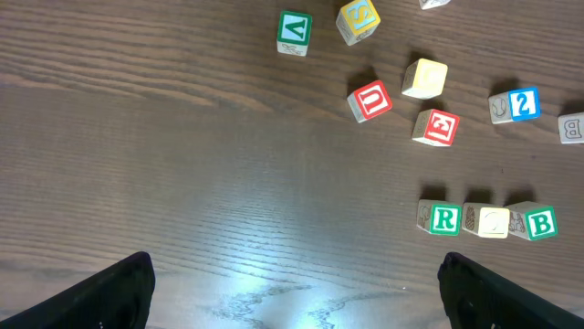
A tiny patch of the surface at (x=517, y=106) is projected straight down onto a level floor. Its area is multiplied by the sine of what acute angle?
90 deg
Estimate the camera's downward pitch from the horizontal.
88 deg
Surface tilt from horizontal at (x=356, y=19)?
3 deg
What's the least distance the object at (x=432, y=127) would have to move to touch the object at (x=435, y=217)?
55mm
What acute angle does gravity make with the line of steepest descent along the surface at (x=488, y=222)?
88 deg
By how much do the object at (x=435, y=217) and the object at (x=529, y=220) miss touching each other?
63mm
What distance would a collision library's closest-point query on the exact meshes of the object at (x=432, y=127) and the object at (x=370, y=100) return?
35mm
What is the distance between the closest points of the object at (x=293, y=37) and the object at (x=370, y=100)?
59mm
